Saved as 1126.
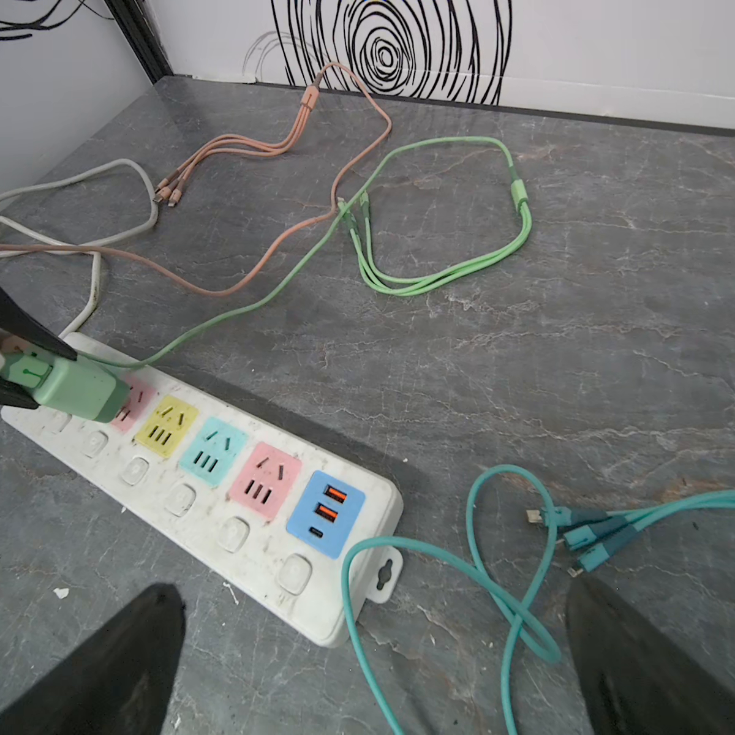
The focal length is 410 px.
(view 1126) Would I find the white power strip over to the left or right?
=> left
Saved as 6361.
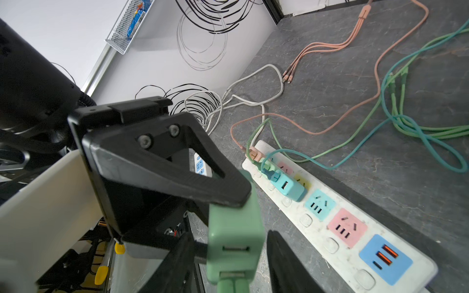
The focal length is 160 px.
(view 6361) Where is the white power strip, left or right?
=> right
